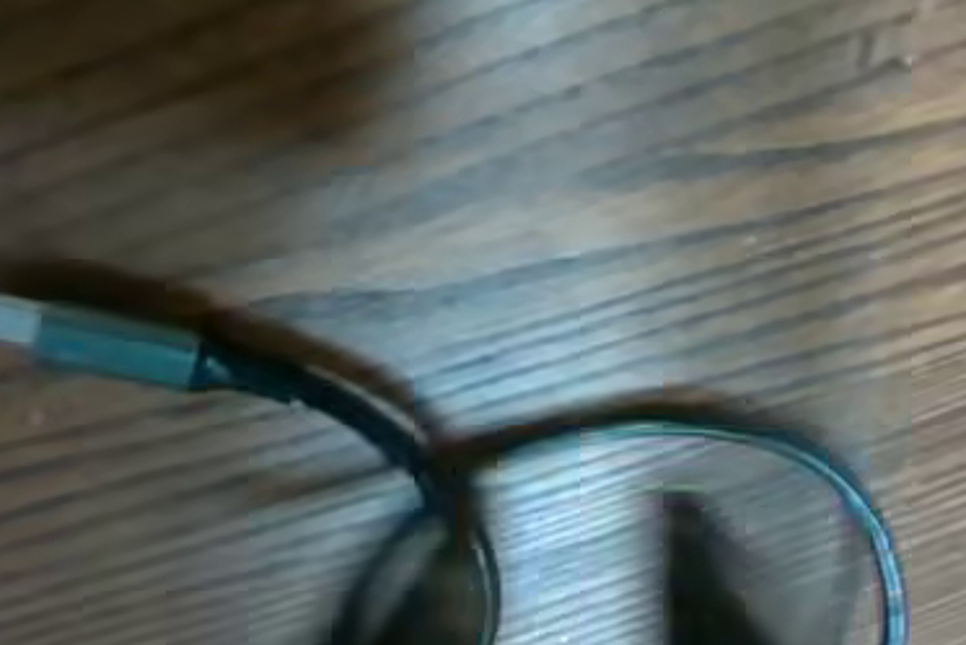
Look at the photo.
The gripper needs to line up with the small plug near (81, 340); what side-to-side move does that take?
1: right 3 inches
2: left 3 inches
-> 2
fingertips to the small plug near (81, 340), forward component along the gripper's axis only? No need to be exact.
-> 1 inch.
